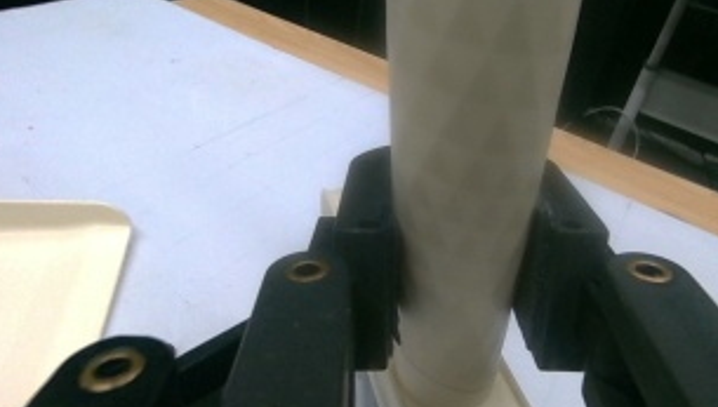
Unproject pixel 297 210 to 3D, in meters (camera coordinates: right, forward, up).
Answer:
(-0.033, 0.289, -0.004)

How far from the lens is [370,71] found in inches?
19.10

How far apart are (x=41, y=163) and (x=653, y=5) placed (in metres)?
1.518

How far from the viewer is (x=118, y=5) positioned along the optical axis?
49.3 cm

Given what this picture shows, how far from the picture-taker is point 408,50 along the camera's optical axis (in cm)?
6.4

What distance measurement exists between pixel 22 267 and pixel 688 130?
165.9 centimetres

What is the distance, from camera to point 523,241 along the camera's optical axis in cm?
8.2

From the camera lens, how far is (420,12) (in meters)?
0.059

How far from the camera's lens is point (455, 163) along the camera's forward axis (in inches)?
2.72

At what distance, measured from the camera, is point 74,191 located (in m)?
0.285

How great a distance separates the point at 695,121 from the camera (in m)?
1.406

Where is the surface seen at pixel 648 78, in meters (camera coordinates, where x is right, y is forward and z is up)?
(0.835, 1.383, 0.359)

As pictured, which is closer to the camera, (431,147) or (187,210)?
(431,147)

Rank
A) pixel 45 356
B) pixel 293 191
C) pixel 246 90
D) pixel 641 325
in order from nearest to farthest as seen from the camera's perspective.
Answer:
pixel 641 325, pixel 45 356, pixel 293 191, pixel 246 90

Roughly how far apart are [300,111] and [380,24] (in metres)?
1.199
